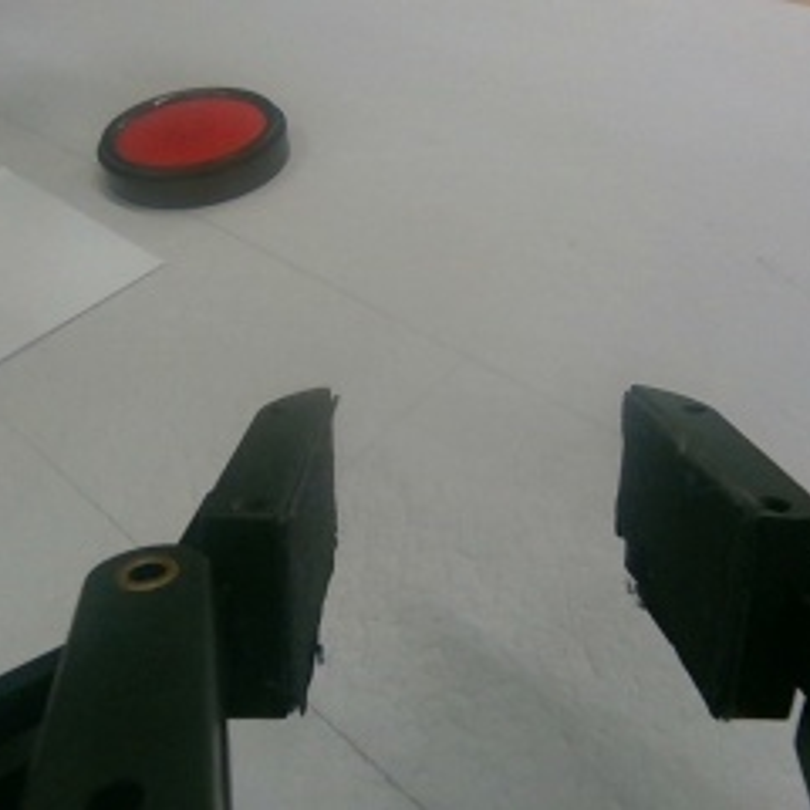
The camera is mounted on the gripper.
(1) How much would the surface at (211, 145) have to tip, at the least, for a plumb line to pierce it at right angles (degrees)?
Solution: 1°
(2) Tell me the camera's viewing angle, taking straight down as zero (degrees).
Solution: 43°
